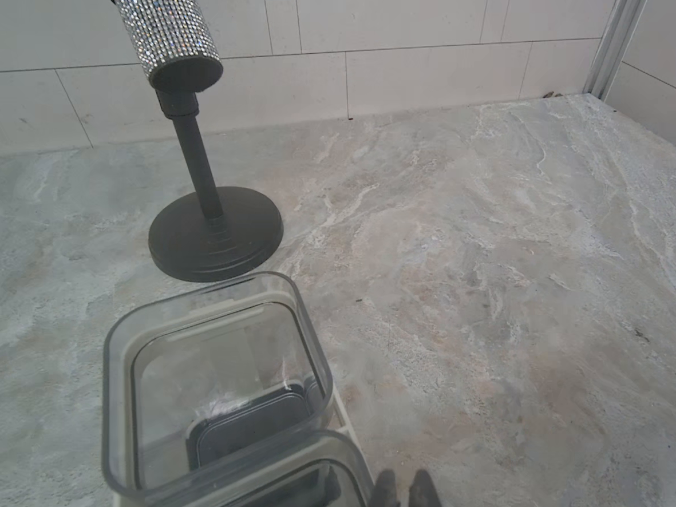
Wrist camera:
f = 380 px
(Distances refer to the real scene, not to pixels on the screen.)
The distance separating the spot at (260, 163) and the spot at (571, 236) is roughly 13.6 inches.
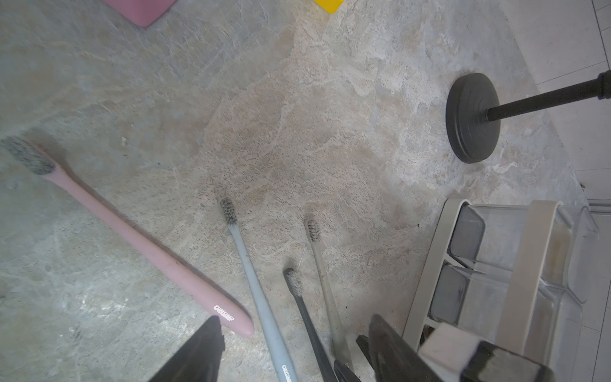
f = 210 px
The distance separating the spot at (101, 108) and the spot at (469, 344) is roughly 9.7 inches.
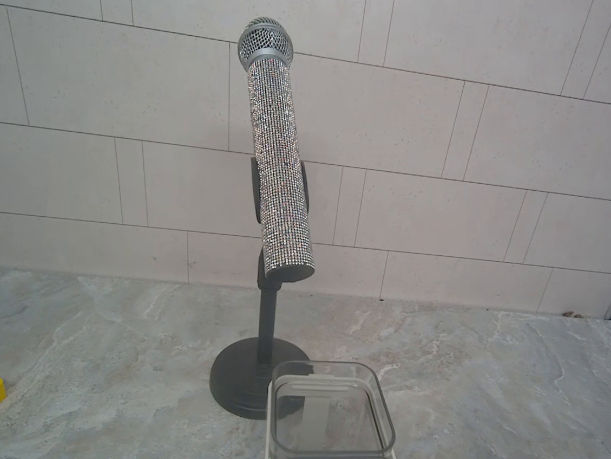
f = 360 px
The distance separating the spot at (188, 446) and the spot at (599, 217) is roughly 26.4 inches.
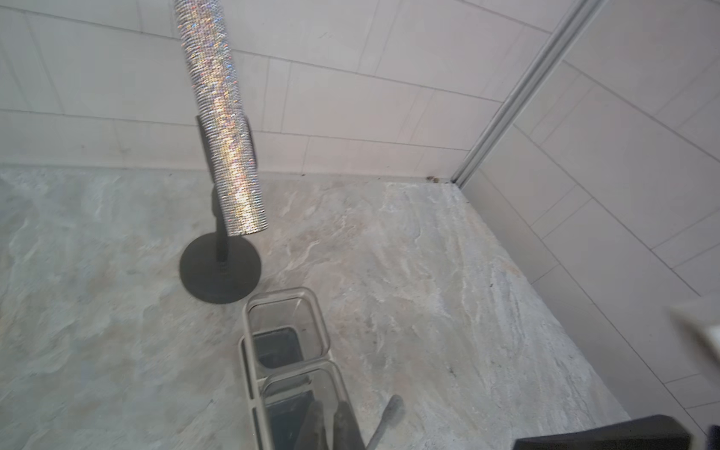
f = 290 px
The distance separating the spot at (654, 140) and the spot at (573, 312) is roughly 12.1 inches.
